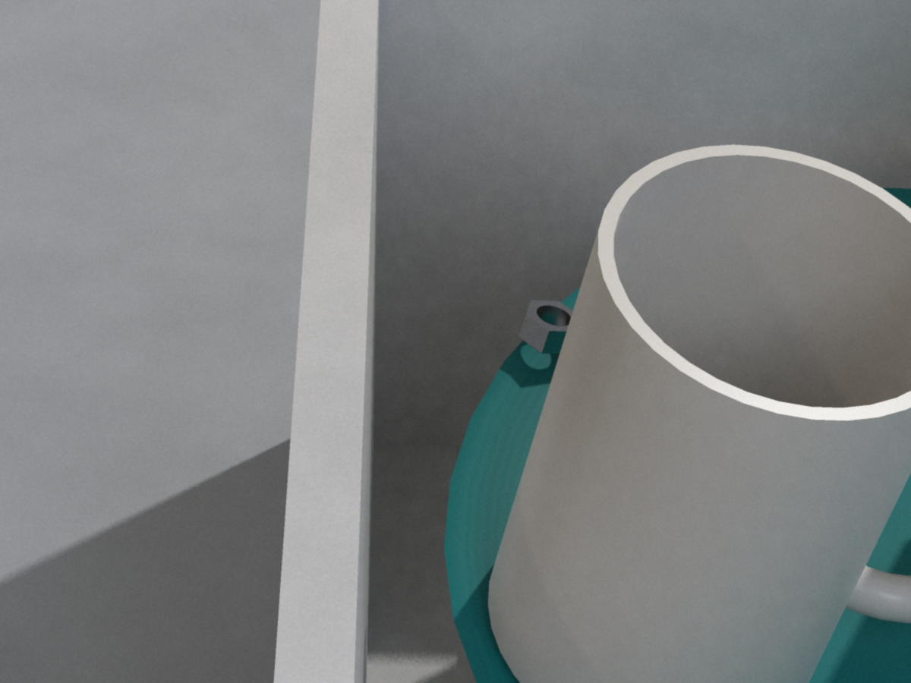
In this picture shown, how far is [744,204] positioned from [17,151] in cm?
37.9

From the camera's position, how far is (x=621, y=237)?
470 millimetres

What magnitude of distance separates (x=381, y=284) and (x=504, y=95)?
70mm

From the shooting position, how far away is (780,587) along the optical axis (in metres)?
0.46

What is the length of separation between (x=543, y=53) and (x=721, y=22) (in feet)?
0.15

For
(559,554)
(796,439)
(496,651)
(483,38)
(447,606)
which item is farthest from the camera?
(447,606)

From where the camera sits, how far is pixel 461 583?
52.9 cm

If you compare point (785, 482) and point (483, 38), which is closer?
point (785, 482)

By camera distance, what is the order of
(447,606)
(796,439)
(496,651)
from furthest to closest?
1. (447,606)
2. (496,651)
3. (796,439)

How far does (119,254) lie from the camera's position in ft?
2.50

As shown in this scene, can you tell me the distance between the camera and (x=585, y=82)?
0.61 meters

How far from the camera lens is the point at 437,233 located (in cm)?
64.5

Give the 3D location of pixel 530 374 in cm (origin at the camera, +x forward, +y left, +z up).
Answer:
(57.4, -1.8, -0.8)

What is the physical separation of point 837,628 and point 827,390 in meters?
0.06

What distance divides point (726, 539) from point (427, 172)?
20.6 cm

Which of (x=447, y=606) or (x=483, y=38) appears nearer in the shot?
(x=483, y=38)

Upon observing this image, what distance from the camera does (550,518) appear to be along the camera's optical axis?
1.574 feet

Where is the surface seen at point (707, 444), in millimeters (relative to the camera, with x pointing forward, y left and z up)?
(437, -46, -19)

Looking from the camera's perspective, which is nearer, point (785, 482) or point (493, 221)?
point (785, 482)

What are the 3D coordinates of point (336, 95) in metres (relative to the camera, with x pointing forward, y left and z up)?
(0.536, 0.026, 0.055)

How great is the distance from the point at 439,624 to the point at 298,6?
0.31m

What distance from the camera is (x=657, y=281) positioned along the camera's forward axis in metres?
0.50

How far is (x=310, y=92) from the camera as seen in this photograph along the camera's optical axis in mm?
833
